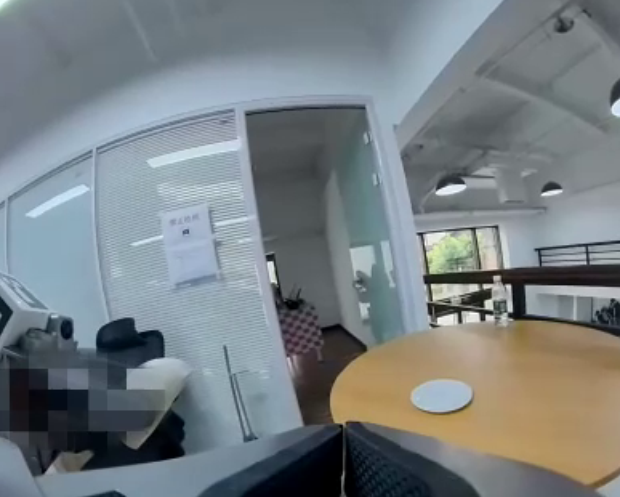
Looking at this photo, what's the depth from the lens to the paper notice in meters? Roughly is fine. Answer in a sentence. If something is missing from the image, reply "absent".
The paper notice appears at a camera distance of 1.5m.
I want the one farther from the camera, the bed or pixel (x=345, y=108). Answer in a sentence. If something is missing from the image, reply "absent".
absent
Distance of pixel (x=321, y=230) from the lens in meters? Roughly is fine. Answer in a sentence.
The z-distance from the camera to pixel (x=321, y=230) is 4.6m.
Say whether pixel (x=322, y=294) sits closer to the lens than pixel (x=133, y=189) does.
no
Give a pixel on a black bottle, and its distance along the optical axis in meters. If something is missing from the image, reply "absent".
absent
